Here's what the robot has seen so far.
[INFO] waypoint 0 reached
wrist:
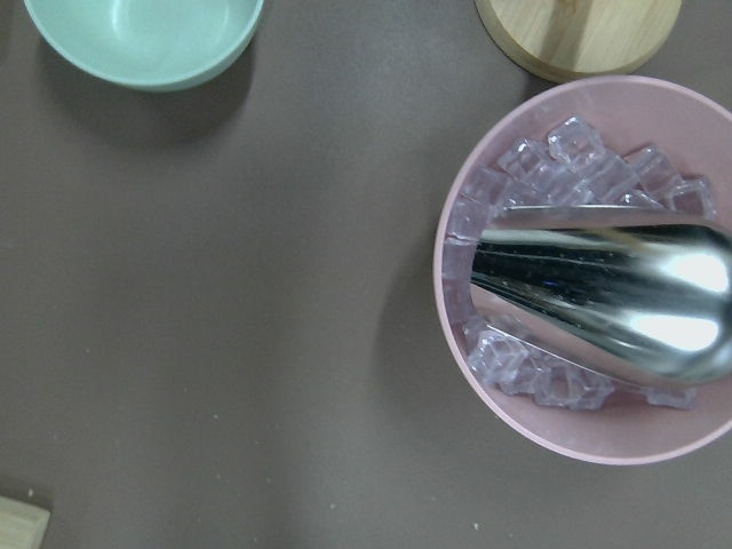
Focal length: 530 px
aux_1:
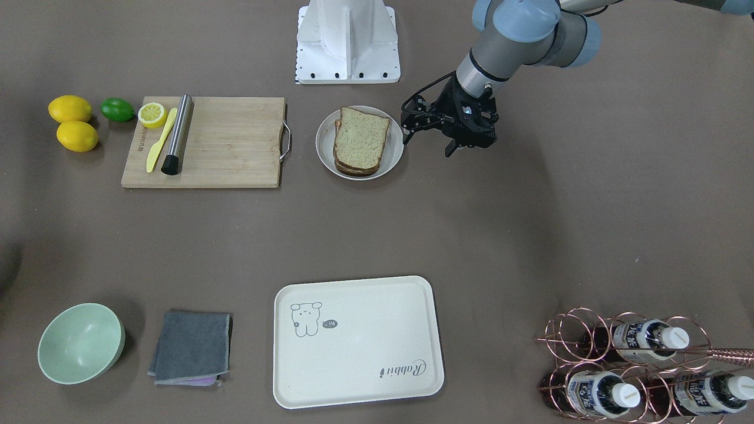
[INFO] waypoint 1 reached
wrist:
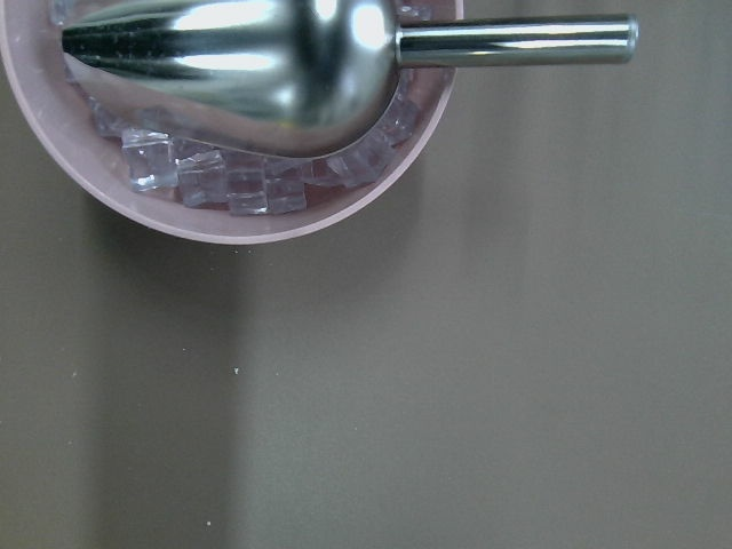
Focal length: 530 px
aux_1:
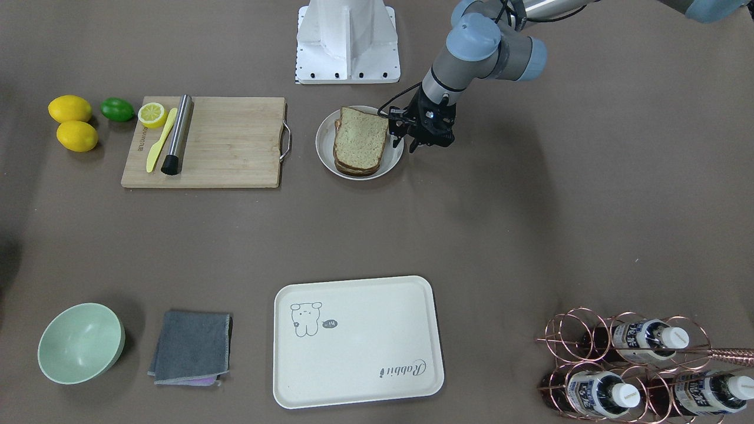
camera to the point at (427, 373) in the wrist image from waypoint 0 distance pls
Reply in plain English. I'd say 0.354 meters.
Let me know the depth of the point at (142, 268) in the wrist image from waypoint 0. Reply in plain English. I'd estimate 0.343 meters.
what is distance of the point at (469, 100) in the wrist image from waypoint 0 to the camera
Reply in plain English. Its depth is about 0.352 meters.
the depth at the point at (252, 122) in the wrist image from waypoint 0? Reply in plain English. Looks like 0.345 meters.
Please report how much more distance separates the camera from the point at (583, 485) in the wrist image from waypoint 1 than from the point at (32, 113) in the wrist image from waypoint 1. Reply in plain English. Just about 0.124 meters.
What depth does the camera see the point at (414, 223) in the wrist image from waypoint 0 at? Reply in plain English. Around 0.350 meters.
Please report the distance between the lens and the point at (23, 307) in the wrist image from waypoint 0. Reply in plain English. I'd estimate 0.339 meters.
